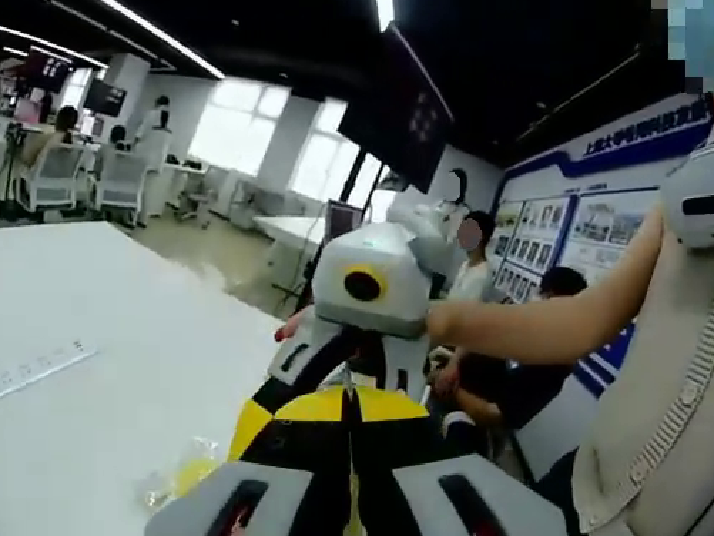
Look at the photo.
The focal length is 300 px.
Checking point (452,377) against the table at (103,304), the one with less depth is the table at (103,304).
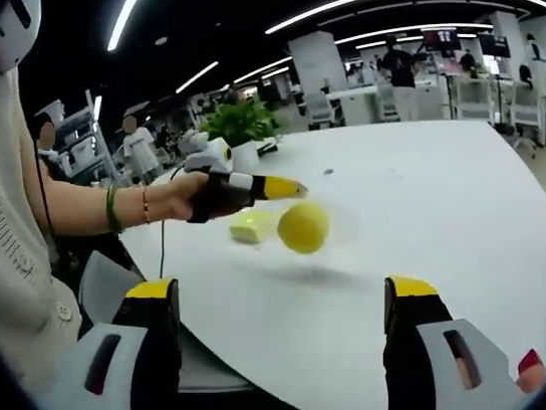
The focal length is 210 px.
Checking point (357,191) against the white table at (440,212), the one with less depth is the white table at (440,212).
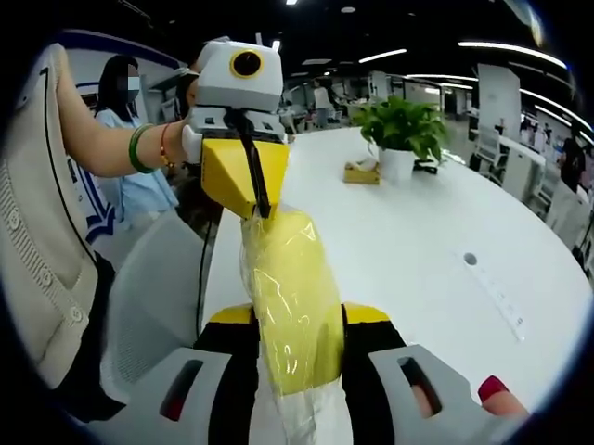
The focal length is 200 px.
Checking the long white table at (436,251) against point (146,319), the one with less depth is point (146,319).
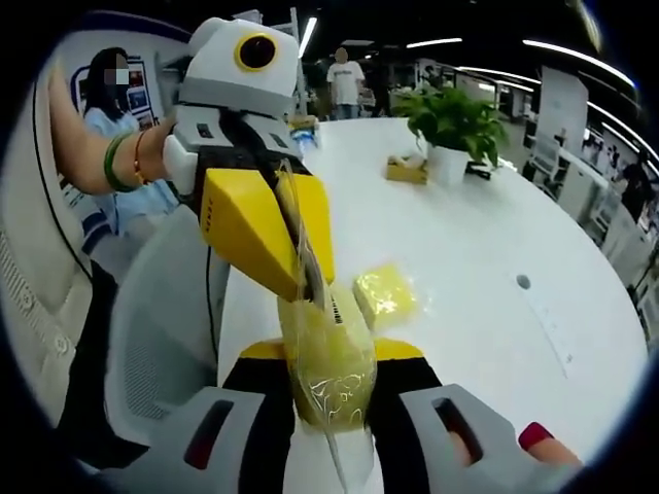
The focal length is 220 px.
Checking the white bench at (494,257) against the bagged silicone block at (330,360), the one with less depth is the bagged silicone block.
